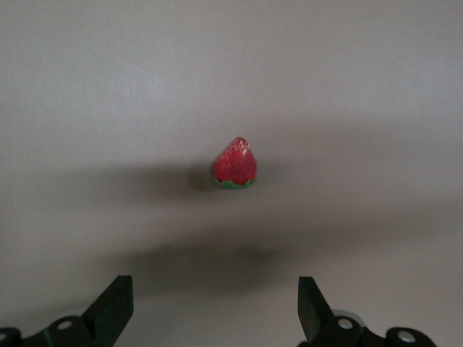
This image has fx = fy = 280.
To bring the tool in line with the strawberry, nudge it right.
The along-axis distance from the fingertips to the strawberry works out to 5.1 centimetres.
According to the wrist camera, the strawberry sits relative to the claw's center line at 6.4 centimetres up.
